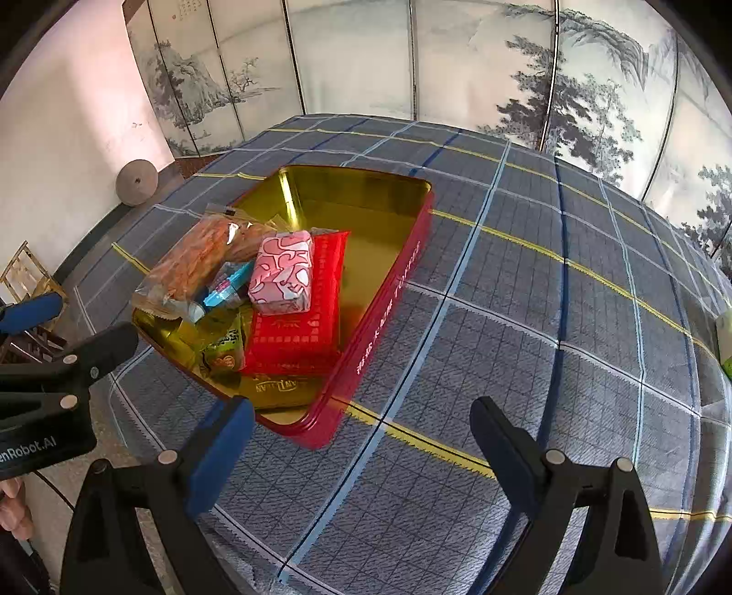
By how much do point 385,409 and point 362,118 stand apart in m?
0.629

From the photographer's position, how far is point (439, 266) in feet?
0.773

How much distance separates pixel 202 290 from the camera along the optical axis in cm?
16.7

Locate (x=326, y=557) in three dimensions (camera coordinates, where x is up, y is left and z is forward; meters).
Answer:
(-0.135, 0.019, 0.114)

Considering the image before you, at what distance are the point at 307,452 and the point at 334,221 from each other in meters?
0.224

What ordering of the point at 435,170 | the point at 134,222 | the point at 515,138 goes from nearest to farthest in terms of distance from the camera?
1. the point at 435,170
2. the point at 134,222
3. the point at 515,138

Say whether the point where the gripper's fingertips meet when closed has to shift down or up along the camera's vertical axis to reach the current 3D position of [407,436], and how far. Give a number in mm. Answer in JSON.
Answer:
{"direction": "down", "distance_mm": 36}

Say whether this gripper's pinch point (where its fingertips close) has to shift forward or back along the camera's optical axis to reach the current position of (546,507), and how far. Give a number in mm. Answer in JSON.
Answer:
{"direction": "back", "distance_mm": 85}

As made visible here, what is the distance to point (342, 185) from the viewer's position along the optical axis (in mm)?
276

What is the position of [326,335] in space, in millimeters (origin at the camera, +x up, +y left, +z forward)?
(-10, 18, 149)

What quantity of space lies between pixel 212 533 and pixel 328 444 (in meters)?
0.103

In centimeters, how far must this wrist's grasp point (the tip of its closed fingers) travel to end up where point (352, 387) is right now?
3.9

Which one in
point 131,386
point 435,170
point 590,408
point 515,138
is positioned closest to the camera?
point 590,408

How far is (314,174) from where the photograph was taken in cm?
27.6

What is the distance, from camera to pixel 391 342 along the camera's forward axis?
197 millimetres

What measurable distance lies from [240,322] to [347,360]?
0.234 feet

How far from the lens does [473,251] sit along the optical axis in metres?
0.245

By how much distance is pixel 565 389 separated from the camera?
159 millimetres

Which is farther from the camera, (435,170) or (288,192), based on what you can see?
(435,170)

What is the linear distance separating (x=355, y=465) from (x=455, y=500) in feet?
0.208

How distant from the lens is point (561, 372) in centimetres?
16.7

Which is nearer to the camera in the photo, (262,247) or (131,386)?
(262,247)

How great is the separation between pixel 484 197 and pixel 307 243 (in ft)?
0.836

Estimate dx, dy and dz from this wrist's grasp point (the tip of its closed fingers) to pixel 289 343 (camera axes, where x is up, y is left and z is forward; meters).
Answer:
(0.022, 0.040, 0.020)

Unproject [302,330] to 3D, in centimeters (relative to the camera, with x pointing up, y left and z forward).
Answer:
(-0.7, 3.1, 15.1)

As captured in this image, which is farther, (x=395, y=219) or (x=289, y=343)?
(x=395, y=219)

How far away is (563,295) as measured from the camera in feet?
0.677
